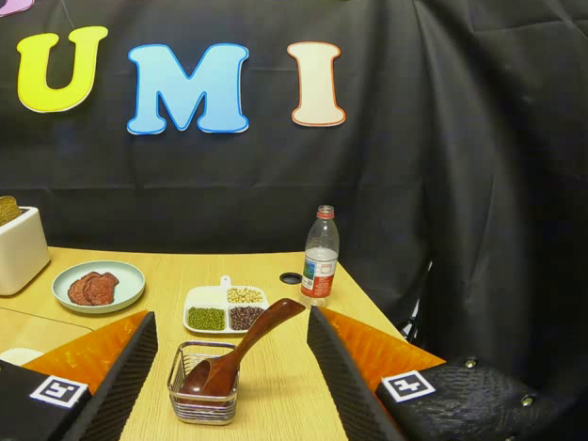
Report the depth value at point (212, 10). A rough figure will do.
Answer: Roughly 67 centimetres
If I drew a straight line from point (461, 317) to point (240, 107), how long would it be? A rough figure will do.
Answer: Roughly 88 centimetres
Is point (437, 151) nearer to the camera than point (461, 317), or the other way round?
Answer: Point (461, 317)
Report the depth value at point (240, 107). A rough figure will do.
Answer: Roughly 79 centimetres
How far from the camera would you say point (394, 151) is? A rough figure will do.
Answer: Roughly 83 centimetres
how far between point (244, 55) and point (112, 264)
A rough figure will do.
Answer: Roughly 74 centimetres
